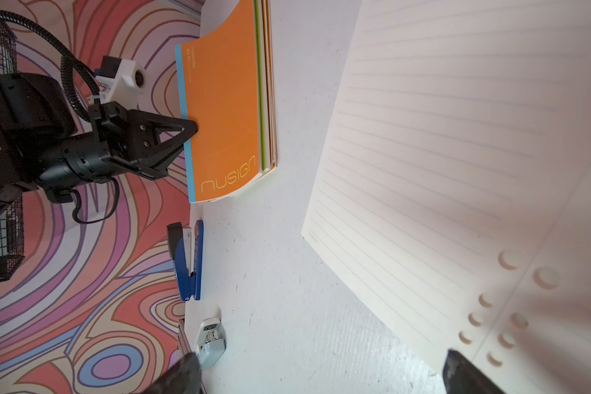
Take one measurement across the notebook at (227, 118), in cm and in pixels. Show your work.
True span: about 23.6 cm
Edge pixels: (221, 24), (232, 194)
Span in the image = sqrt((232 - 221)^2 + (194 - 24)^2) = 170 px
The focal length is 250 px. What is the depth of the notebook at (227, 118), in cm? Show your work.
Distance from the camera = focal length * true span / span in the image = 250 * 23.6 / 170 = 34.7 cm
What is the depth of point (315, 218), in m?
0.215
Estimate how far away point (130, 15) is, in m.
0.532
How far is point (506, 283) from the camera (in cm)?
10.8
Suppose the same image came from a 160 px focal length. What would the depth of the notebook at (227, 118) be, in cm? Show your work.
Distance from the camera = focal length * true span / span in the image = 160 * 23.6 / 170 = 22.2 cm
